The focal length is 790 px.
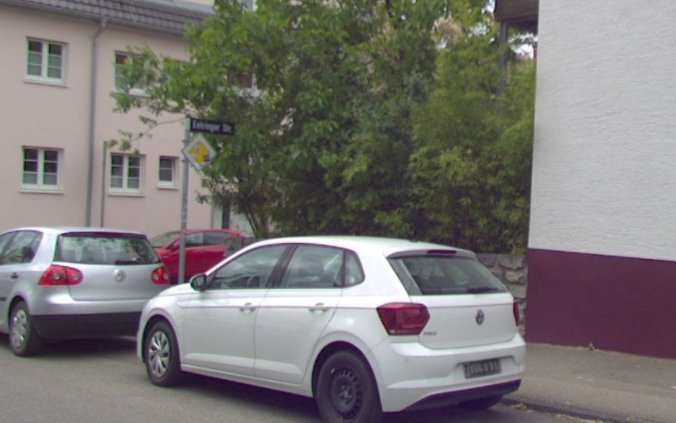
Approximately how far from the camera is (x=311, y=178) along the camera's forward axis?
42.4ft

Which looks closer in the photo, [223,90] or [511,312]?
[511,312]

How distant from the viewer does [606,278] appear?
885cm

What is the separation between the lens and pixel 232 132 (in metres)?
12.2

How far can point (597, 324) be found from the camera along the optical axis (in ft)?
29.4

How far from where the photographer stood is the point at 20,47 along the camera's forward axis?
22267 millimetres

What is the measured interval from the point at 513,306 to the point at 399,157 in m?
5.32

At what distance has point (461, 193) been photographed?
10796mm

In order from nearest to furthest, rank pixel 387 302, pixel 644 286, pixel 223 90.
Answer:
pixel 387 302 < pixel 644 286 < pixel 223 90

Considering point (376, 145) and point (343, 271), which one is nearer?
point (343, 271)

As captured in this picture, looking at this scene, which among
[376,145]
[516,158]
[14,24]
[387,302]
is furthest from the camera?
[14,24]

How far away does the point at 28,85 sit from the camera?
883 inches

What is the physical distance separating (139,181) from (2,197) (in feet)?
12.6

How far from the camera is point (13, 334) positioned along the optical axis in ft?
30.1

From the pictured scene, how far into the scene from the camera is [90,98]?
76.8ft

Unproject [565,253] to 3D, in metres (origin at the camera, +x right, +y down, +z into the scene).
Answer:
(2.74, 0.49, 9.25)

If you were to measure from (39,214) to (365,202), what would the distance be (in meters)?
13.9

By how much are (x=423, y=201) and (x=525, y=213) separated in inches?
77.0

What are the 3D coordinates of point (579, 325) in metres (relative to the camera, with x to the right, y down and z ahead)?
(2.87, 1.32, 9.14)

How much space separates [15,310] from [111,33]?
1574cm

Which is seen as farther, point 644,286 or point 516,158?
point 516,158

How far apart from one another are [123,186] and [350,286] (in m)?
19.5

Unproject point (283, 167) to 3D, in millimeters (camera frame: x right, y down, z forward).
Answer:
(-786, -645, 12159)
